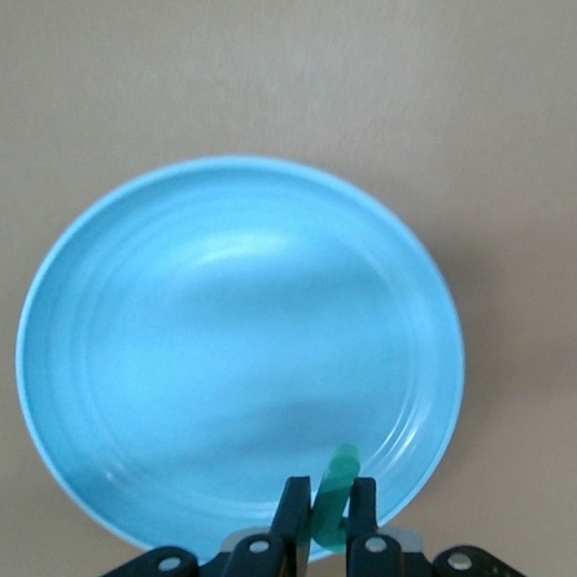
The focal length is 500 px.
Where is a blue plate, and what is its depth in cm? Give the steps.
Pixel: (236, 318)
Opposite edges: (19, 396), (453, 308)
Apparent size = √((453 - 19)² + (396 - 308)²) = 443 px
Real size ≈ 19.1 cm
Distance from the camera = focal length × real size / apparent size = 500 × 19.1 / 443 = 21.6 cm
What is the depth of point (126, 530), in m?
0.236
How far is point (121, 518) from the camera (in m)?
0.238
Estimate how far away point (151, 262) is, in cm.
22.5
